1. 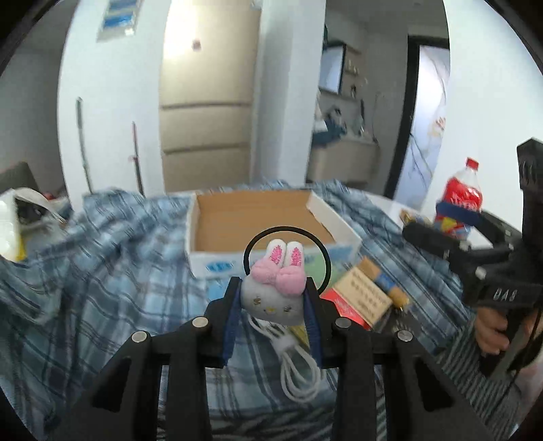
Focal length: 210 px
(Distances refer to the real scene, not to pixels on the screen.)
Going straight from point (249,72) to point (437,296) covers 124 cm.
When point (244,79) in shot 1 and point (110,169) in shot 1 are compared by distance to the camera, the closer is point (244,79) in shot 1.
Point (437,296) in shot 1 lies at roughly 24 cm from the camera.
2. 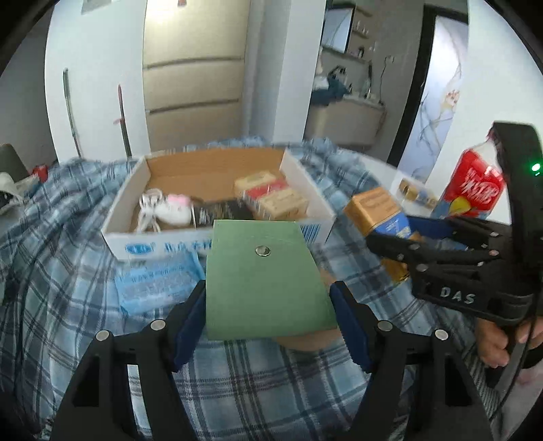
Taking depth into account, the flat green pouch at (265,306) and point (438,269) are 10 cm apart.
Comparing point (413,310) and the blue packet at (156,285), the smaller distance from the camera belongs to the blue packet at (156,285).
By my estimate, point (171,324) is 7 cm from the camera.
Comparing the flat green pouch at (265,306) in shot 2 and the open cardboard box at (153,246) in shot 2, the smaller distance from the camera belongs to the flat green pouch.
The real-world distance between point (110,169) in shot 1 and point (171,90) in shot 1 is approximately 88 cm.
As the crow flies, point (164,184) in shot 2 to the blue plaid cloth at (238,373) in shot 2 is 28 cm.
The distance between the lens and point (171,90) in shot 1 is 80 cm.
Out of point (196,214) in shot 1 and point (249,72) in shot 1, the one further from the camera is point (249,72) in shot 1.
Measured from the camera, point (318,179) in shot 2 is 34 cm away.
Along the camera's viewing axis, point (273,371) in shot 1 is 16 cm out.
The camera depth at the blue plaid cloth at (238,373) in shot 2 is 13 cm.
